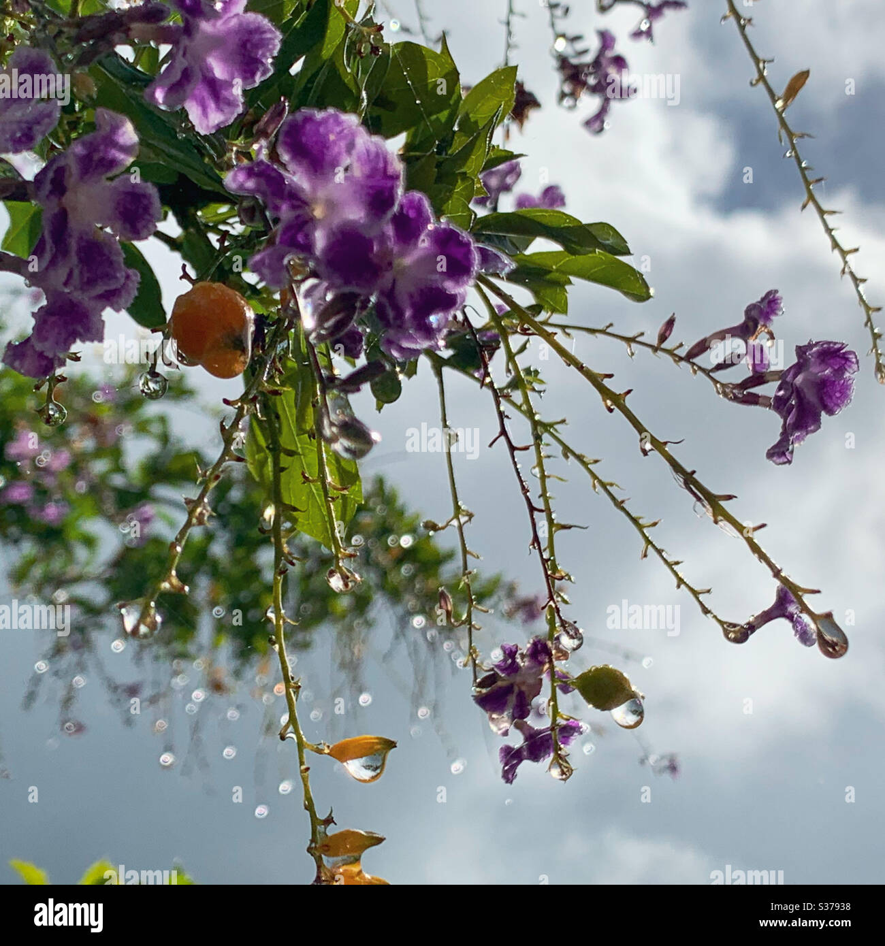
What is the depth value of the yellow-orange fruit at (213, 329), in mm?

~123 mm.

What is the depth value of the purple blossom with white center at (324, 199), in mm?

~109 mm.

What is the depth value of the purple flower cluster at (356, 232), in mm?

~108 mm.

